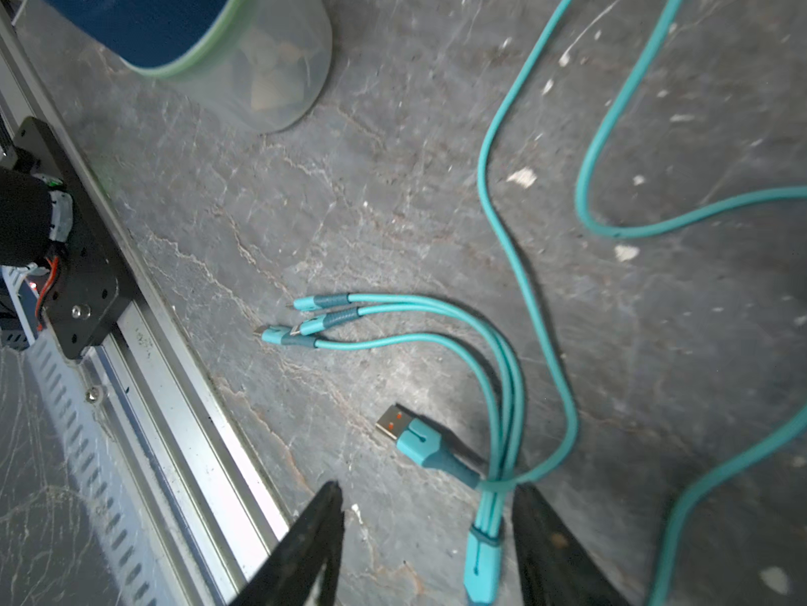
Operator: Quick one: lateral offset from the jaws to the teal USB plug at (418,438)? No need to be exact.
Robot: Left 7 mm
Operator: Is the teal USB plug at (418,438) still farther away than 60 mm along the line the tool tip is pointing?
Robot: No
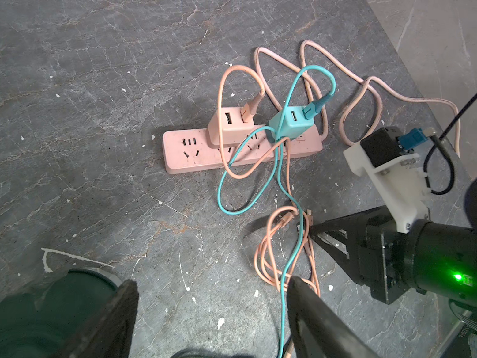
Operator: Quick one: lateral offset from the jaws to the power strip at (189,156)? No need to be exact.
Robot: Left 26 mm
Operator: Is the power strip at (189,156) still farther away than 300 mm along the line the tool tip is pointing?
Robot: No
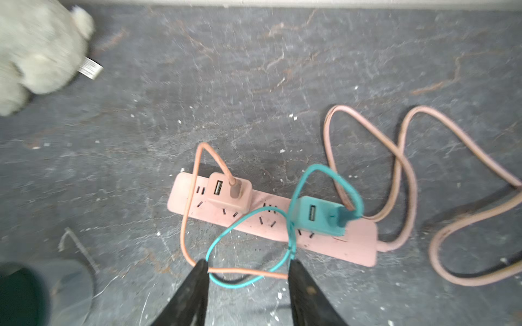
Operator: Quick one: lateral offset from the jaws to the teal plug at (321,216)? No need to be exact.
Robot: Right 59 mm
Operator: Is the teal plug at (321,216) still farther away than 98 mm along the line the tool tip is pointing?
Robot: No
